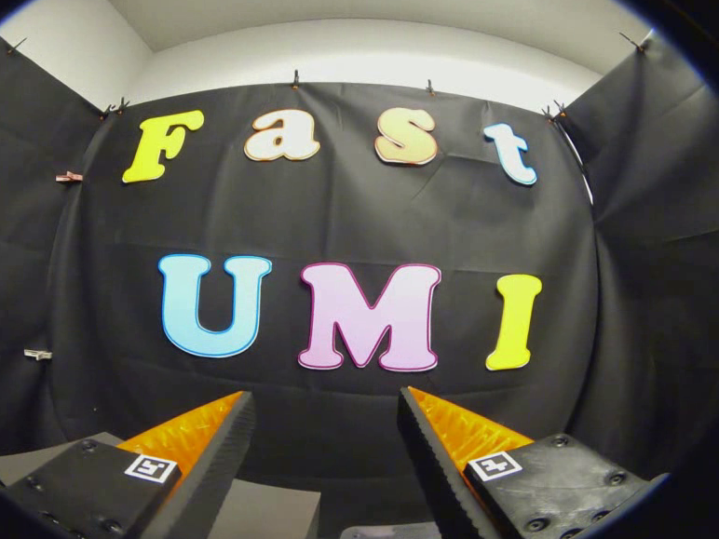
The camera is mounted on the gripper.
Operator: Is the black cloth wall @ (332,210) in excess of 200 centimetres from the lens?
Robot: No.
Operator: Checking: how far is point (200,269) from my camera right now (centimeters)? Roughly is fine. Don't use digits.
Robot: Seventy centimetres.
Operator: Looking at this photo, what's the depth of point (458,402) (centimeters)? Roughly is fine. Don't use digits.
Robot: Sixty-five centimetres.
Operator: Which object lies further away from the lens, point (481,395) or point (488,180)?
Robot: Point (488,180).
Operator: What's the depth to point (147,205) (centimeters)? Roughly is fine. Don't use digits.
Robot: Seventy-two centimetres.
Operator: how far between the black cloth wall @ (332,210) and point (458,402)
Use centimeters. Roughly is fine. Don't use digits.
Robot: Sixty-four centimetres.
